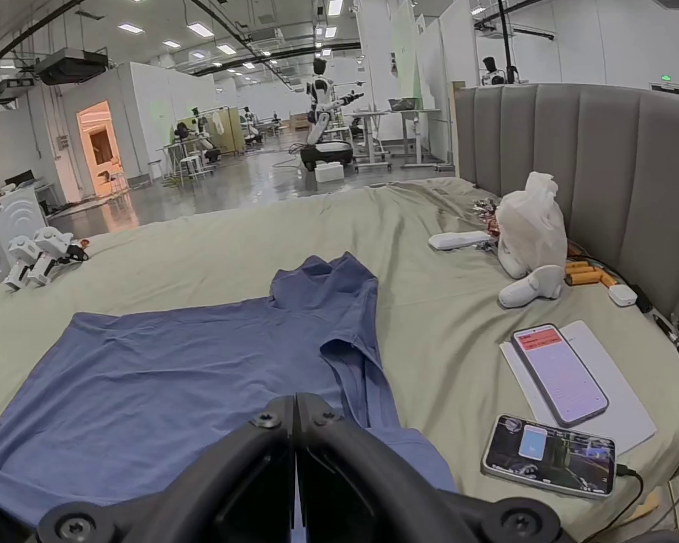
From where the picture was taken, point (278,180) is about 407.7 centimetres away.
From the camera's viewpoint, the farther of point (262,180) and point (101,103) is point (101,103).
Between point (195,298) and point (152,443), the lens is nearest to point (152,443).
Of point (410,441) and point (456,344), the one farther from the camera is point (456,344).
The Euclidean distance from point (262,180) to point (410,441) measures 426.5 centimetres.
